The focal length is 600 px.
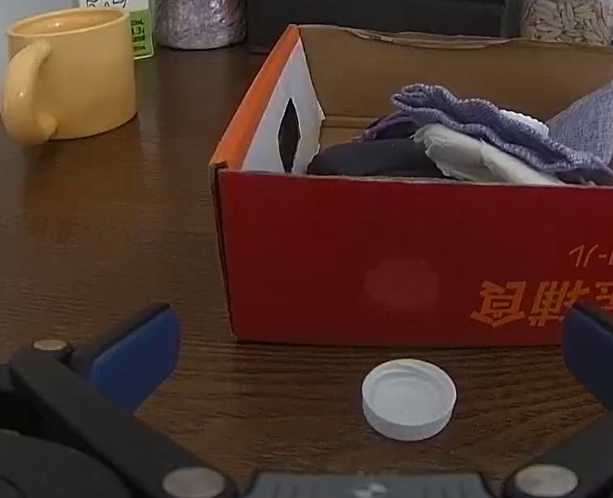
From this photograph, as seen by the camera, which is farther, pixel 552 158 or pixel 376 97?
pixel 376 97

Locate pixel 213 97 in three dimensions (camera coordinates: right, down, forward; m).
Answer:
(-0.076, -0.119, 0.467)

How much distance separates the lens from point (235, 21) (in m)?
0.60

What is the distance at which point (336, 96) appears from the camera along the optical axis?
397 mm

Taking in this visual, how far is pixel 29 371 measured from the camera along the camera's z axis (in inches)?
3.46

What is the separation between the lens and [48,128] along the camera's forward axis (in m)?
0.37

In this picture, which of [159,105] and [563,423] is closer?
[563,423]

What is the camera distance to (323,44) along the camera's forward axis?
0.38m

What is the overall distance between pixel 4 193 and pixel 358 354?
0.24m

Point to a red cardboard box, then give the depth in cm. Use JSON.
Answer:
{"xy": [536, 259], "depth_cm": 19.1}

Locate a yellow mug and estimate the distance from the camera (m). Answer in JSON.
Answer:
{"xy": [69, 74], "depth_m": 0.369}

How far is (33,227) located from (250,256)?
16.1cm

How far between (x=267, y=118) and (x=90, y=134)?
0.20 m

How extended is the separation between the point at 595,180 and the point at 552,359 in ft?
0.23

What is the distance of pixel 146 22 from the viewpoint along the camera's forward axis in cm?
56.0

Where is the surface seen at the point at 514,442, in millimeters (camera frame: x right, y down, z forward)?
(65, 65, 180)

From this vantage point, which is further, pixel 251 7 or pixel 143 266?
pixel 251 7

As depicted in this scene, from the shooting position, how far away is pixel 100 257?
276 mm

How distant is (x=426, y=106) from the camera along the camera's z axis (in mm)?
247
